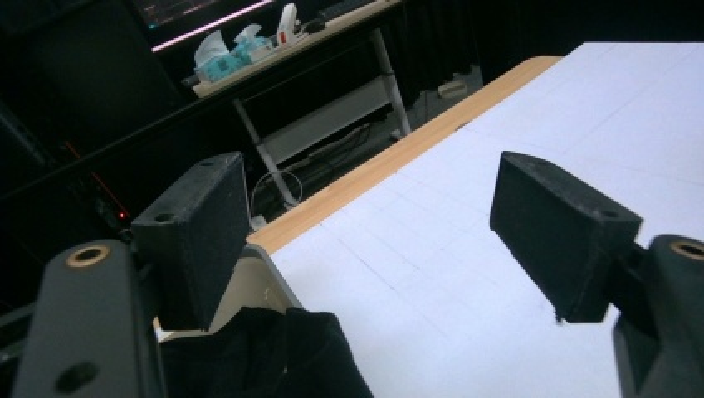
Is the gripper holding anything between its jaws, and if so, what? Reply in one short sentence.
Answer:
No, the jaws are open with nothing held between them.
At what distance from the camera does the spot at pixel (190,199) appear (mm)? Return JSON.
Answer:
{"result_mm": 80}
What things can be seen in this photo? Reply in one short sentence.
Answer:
There are two black gripper jaws, a white-covered table with a wooden edge, dark crumpled fabric in a light container, and a desk at the back with tissues and a screen.
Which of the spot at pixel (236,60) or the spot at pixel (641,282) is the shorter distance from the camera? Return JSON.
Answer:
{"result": "spot at pixel (641,282)"}
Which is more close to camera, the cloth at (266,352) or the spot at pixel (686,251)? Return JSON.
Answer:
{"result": "spot at pixel (686,251)"}
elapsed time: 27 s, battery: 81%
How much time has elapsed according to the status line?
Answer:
27 s
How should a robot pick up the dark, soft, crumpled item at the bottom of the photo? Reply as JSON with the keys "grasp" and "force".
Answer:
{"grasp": "pinch a raised fold between the jaws", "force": "gentle"}
